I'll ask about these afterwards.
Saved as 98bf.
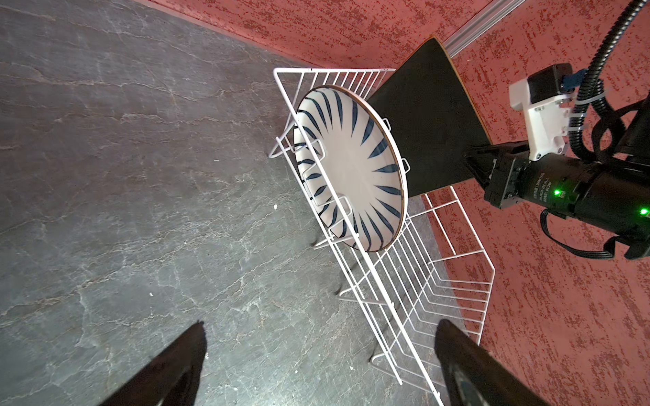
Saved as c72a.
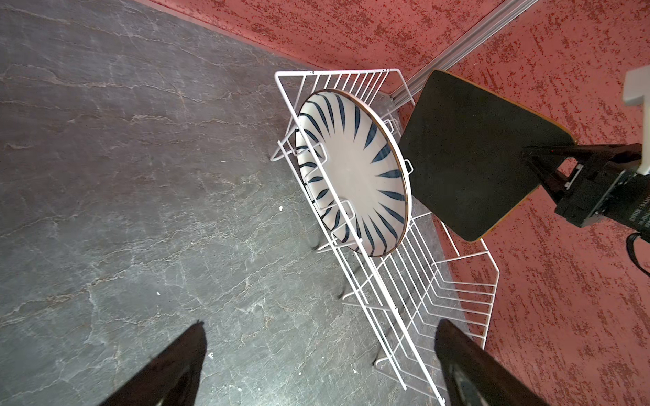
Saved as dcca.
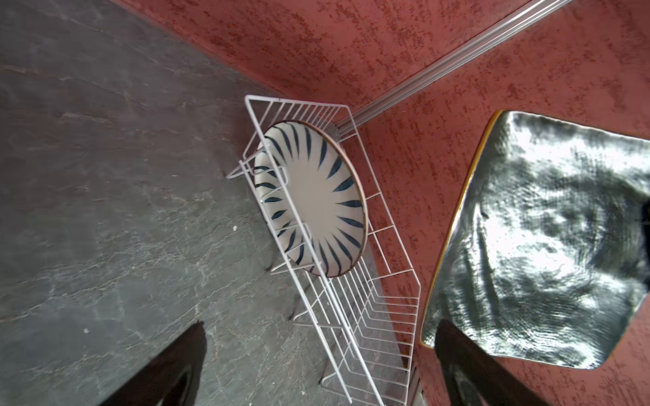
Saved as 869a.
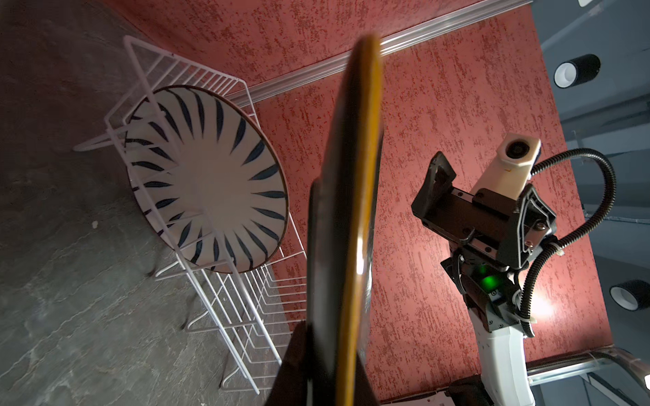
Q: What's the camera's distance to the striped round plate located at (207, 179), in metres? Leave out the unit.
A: 0.258
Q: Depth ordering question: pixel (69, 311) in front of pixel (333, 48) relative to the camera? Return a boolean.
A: True
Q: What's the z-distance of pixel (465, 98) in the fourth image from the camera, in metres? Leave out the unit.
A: 0.706
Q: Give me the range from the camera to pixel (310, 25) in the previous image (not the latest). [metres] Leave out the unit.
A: 0.420
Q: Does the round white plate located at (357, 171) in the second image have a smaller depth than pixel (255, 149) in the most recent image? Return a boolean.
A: False
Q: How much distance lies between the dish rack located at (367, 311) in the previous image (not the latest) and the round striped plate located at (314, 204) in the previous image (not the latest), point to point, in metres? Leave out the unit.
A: 0.366
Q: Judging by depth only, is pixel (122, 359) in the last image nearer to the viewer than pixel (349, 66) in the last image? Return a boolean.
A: False
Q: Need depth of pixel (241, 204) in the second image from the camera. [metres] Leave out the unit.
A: 0.308
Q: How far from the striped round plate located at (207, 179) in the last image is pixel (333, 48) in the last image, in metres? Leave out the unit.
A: 0.563
